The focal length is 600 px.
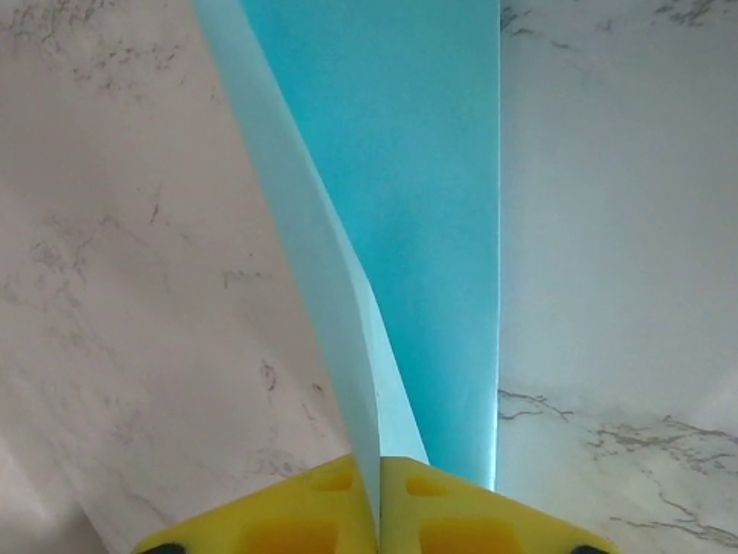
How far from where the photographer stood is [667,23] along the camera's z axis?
8.4 centimetres

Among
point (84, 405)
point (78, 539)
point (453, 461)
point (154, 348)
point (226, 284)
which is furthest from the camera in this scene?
point (78, 539)

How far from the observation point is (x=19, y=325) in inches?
16.88

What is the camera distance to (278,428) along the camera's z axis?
0.735ft

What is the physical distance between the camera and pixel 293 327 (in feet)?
0.610

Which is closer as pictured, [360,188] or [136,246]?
[360,188]

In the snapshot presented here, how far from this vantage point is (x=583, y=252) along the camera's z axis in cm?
10.9

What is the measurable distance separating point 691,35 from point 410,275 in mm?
73

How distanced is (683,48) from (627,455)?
80 mm

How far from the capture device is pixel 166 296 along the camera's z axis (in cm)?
23.9

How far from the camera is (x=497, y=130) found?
0.109 meters

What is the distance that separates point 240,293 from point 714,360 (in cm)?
14.1

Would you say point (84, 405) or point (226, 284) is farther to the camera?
point (84, 405)

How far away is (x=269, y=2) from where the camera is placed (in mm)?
131

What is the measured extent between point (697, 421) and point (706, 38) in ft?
0.220

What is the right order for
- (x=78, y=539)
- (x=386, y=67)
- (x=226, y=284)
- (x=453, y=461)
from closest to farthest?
(x=386, y=67), (x=453, y=461), (x=226, y=284), (x=78, y=539)

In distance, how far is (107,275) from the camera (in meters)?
0.272

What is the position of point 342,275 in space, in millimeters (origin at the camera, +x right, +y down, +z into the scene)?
(-7, -1, 155)

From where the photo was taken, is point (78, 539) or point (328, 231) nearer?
point (328, 231)

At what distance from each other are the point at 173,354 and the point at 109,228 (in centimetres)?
6.0

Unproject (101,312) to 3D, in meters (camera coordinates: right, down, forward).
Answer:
(-0.132, 0.017, 0.298)

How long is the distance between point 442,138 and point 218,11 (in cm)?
6.9

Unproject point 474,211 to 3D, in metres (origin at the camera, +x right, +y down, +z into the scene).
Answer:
(0.021, -0.013, 0.119)
